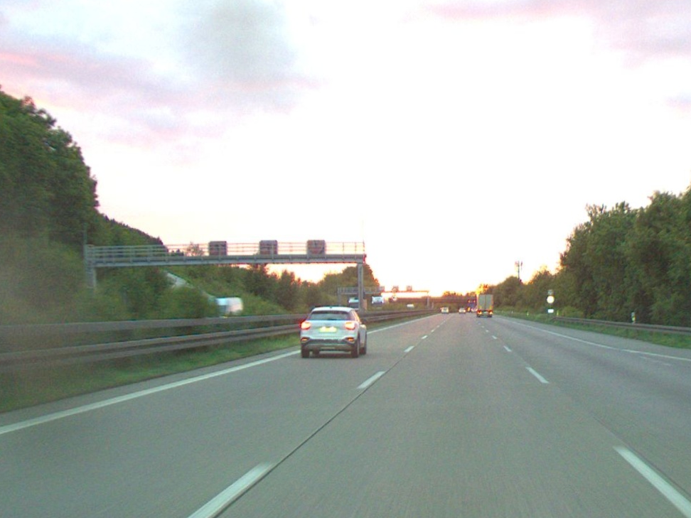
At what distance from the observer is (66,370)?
74.3ft

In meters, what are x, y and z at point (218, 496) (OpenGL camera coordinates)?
(-1.04, -1.88, -9.66)

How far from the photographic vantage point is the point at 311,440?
1363cm

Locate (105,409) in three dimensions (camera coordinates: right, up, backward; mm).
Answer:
(-3653, -2218, -18172)

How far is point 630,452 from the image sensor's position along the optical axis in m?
12.3

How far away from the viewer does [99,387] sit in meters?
22.0

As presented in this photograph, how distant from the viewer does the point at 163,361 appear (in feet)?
96.3

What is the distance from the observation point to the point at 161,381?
81.6 feet

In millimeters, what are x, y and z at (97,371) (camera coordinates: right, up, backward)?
(-5073, -2215, -24436)

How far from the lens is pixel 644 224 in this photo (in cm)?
7761

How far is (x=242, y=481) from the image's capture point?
10.4m

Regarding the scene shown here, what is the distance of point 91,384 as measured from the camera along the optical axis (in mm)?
22305
